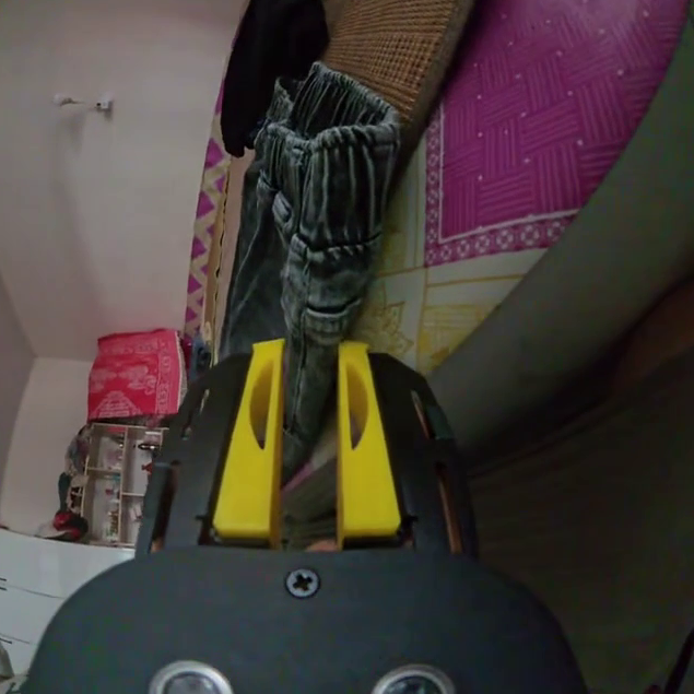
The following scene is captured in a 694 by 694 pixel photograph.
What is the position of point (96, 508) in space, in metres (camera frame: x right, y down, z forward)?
(-2.610, 1.773, 2.310)

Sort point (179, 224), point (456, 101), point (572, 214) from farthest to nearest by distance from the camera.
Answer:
point (179, 224) → point (456, 101) → point (572, 214)

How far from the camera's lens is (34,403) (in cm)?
240.2

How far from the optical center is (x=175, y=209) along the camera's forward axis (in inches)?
79.74

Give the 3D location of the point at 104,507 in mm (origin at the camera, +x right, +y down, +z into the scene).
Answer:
(-2531, 1759, 2358)

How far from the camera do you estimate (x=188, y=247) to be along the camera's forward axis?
2.34 meters

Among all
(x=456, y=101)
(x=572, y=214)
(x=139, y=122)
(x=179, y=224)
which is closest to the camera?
(x=572, y=214)

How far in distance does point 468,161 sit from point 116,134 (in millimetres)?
2437

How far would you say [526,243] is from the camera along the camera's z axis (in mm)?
148

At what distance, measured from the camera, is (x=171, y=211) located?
202.3 centimetres

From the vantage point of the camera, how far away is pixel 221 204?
82.32 inches

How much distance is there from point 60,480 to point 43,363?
61.64 inches

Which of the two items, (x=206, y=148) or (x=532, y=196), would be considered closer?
(x=532, y=196)

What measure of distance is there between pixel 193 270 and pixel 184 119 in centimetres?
137.1

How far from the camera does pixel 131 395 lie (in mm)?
2712

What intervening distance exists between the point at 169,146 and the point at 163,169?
0.623ft

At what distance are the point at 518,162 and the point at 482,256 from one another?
0.06 metres

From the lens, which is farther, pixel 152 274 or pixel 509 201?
pixel 152 274

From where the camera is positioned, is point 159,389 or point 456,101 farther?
point 159,389

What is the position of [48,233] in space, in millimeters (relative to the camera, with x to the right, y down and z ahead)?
(-2537, -990, 1722)

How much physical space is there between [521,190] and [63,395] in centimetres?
435.7

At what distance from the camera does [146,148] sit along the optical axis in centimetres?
156.4

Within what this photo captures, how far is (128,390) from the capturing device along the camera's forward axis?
271.7cm
